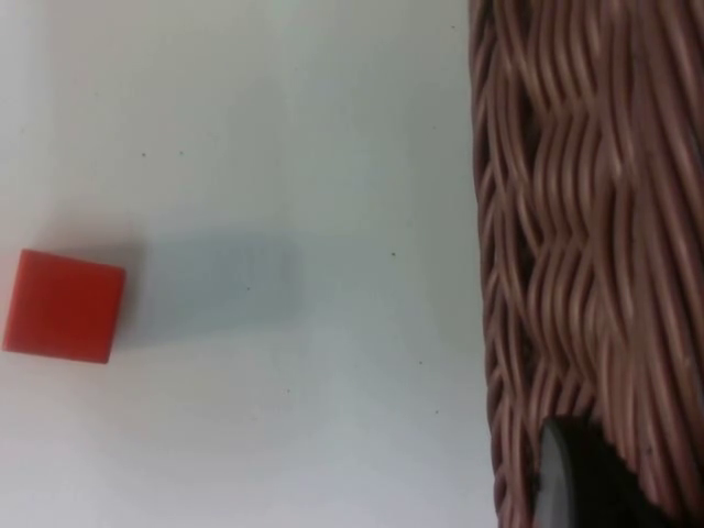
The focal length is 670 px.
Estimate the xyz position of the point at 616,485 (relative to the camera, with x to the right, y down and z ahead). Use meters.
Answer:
(0.035, 0.028, 0.091)

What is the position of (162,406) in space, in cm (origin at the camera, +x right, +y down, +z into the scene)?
(-6.9, 4.6, 24.1)

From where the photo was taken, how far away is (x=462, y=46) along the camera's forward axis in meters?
0.306

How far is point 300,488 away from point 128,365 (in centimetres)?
8.2

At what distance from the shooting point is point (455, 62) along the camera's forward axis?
304 mm

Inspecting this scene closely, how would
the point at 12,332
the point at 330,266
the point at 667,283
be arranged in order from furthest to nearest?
the point at 330,266
the point at 12,332
the point at 667,283

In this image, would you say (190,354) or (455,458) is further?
(455,458)

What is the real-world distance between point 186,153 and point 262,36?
2.22 inches

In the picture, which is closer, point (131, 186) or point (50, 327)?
point (50, 327)

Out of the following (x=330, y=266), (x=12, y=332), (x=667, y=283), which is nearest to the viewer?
(x=667, y=283)

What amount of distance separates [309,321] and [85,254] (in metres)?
0.086

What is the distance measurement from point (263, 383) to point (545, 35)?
0.176m

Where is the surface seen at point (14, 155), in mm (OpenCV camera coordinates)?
(-112, -39, 223)

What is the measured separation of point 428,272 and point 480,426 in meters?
0.074

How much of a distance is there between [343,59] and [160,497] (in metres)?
0.183

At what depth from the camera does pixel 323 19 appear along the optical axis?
0.902ft

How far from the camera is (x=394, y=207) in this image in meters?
0.288

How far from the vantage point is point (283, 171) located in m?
0.265

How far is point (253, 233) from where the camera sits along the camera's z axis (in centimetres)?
25.8

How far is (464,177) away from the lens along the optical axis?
30.5cm

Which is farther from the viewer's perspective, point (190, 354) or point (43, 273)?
point (190, 354)

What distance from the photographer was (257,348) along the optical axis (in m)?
0.258

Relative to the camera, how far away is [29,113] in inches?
8.85
